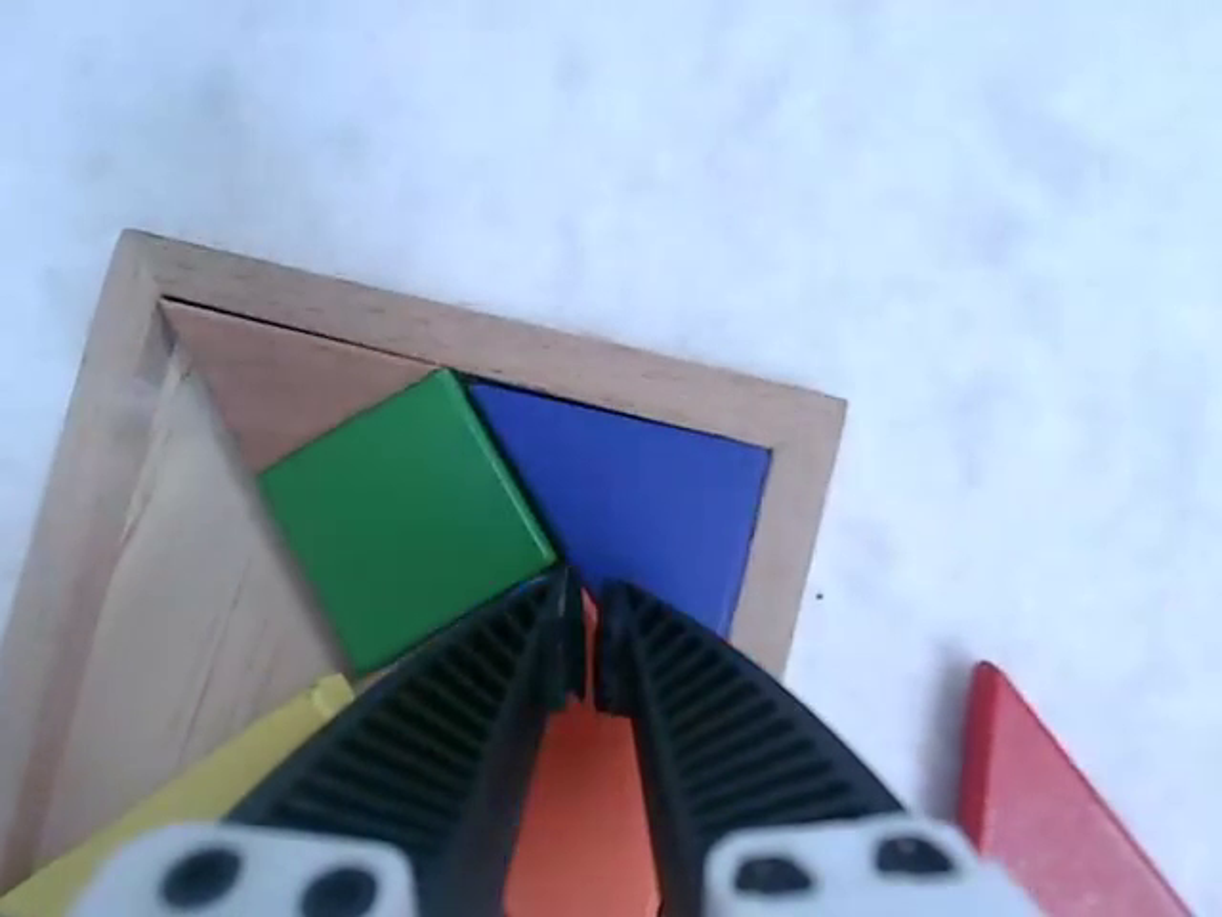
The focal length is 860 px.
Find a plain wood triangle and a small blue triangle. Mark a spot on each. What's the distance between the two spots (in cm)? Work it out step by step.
Plain wood triangle: pixel (287, 386), depth ≈ 13.6 cm
Small blue triangle: pixel (646, 505), depth ≈ 13.1 cm
Gap across the image ≈ 5.9 cm
Depth gap = 13.6 - 13.1 = 0.5 cm
Straight-line distance = √(gap across the image² + depth gap²) = √(5.9² + 0.5²) = 5.9 cm
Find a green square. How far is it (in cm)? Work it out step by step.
Pixel: (401, 511)
Edge pixels: (306, 575), (504, 465)
Apparent size = √((504 - 306)² + (575 - 465)²) = 227 px
Real size ≈ 3.5 cm
Distance from the camera = focal length · real size / apparent size = 860 · 3.5 / 227 = 13.3 cm
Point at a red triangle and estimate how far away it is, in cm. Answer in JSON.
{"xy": [1033, 812], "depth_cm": 12.6}
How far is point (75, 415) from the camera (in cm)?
13.9
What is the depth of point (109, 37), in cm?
15.2
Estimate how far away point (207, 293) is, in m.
0.138
